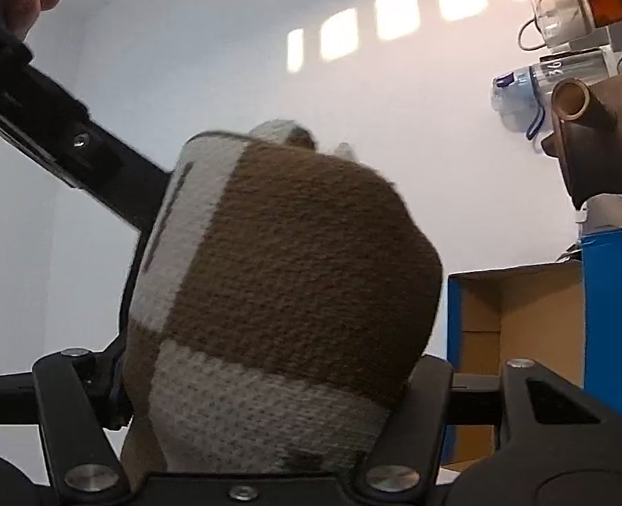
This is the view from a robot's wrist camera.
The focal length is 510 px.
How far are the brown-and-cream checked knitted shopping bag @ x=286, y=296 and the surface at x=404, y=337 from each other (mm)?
22 mm
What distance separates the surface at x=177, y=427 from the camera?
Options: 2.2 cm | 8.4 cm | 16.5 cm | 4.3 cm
8.4 cm
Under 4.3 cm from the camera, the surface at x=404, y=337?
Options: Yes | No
No
